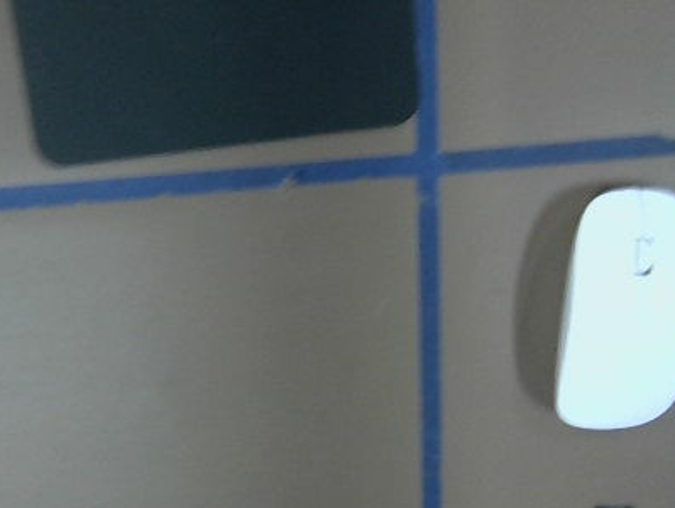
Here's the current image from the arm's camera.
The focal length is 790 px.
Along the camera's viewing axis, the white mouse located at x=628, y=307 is 14.4 inches out.
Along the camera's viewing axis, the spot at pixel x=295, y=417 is 14.7 inches out.
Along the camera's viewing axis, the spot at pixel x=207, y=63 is 12.8 inches out.
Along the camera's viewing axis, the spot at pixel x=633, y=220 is 14.0 inches out.
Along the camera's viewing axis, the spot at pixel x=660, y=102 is 13.9 inches out.
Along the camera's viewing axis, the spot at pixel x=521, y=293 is 14.6 inches out.
